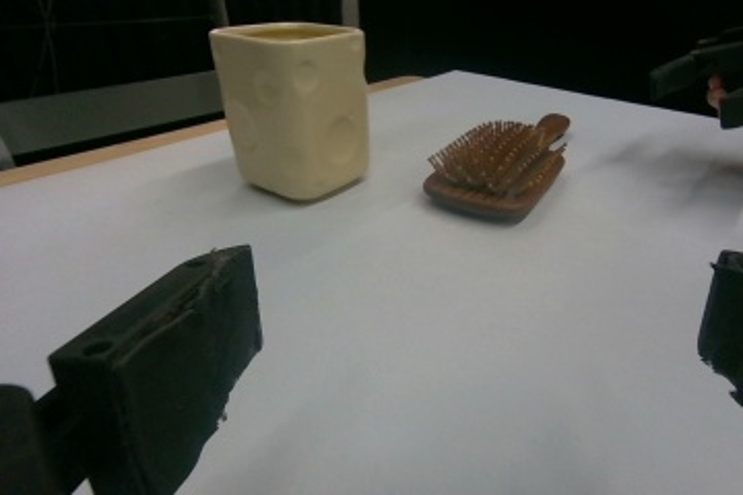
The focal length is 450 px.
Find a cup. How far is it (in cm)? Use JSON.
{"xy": [289, 64], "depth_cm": 27.1}
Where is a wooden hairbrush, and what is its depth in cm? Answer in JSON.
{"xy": [490, 180], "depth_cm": 30.8}
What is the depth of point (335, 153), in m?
0.321
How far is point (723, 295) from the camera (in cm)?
8.0
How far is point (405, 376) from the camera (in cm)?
19.8
